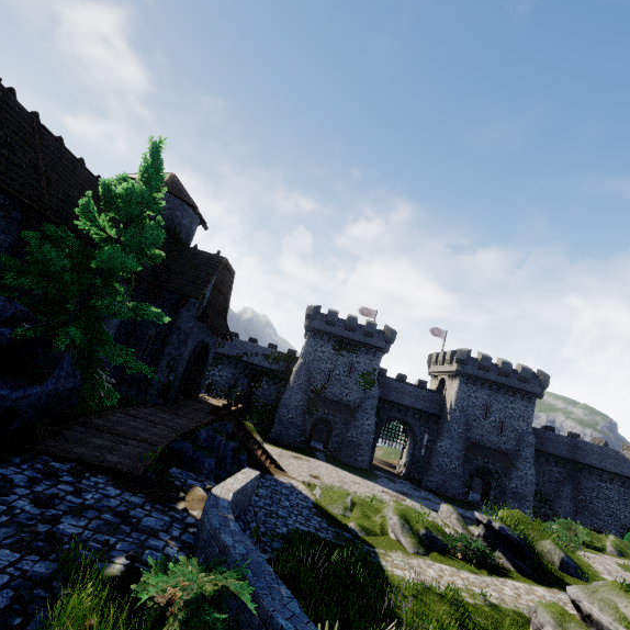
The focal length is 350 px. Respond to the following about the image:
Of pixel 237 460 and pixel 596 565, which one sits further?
pixel 596 565

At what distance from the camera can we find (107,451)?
9.48m

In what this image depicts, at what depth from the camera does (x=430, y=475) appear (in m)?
43.1

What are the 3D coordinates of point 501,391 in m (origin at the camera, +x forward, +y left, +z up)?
(44.92, -23.22, -9.52)

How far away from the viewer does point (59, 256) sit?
864 cm

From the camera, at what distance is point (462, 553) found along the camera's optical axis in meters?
14.9

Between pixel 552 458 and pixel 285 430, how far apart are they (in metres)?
33.6

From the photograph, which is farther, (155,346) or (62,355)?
(155,346)

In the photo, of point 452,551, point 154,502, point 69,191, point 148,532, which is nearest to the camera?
point 148,532

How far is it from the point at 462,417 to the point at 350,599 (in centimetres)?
3795

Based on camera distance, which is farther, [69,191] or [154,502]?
[69,191]

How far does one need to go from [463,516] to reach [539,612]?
27.8m

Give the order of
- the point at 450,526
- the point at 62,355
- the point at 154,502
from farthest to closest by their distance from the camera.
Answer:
the point at 450,526 > the point at 62,355 > the point at 154,502

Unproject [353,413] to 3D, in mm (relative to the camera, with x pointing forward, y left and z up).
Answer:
(43602, -4711, -12024)

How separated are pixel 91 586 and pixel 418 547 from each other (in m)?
13.5

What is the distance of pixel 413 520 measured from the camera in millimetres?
16049

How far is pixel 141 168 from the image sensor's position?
37.6 feet

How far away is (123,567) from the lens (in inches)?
206

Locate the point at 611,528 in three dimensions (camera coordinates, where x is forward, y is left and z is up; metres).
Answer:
(40.06, -32.42, -23.33)

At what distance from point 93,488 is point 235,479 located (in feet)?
9.94

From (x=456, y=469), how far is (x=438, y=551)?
30270mm

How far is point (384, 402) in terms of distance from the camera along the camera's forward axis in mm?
46891

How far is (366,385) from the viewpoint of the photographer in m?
44.4
